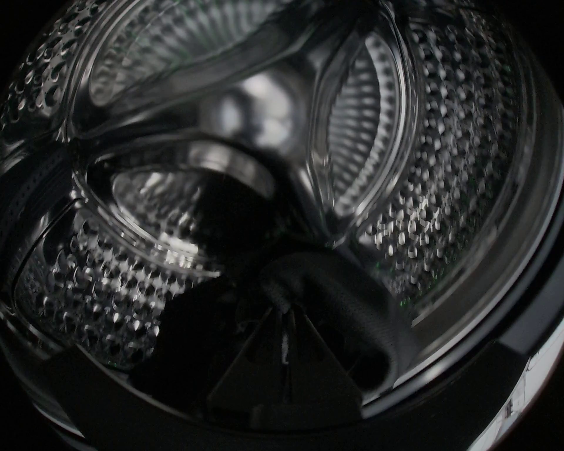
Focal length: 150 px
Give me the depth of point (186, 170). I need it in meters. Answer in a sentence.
The distance between the lens and point (186, 170) is 0.149 meters.

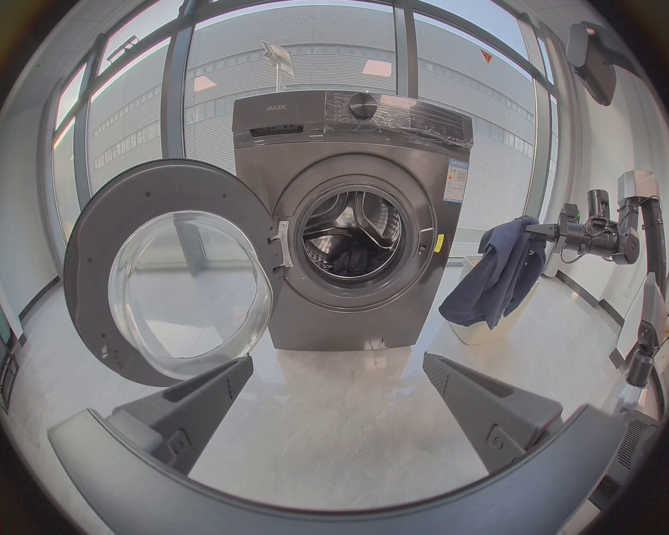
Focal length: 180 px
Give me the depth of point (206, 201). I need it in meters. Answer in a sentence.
The distance between the lens and point (206, 201) is 0.257 meters.

